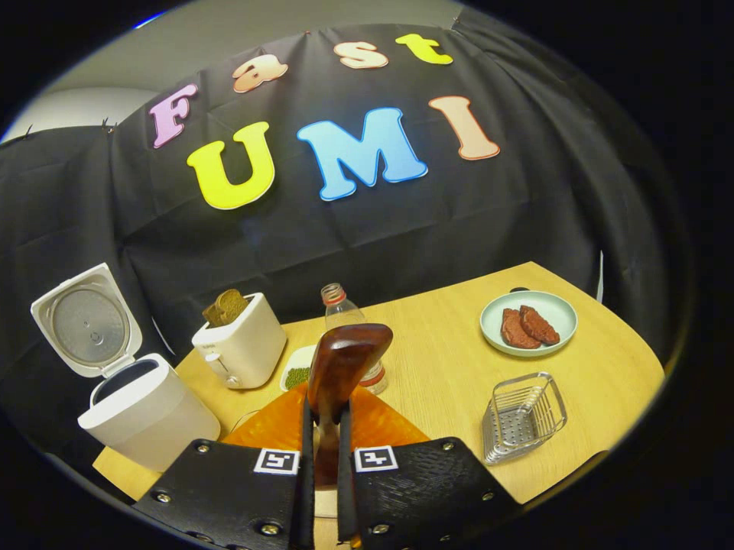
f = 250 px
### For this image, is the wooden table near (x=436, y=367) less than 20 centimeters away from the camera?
no

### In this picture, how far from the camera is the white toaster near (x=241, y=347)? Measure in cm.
42

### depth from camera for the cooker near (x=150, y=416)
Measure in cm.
18

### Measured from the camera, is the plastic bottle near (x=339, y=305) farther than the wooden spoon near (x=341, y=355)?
yes

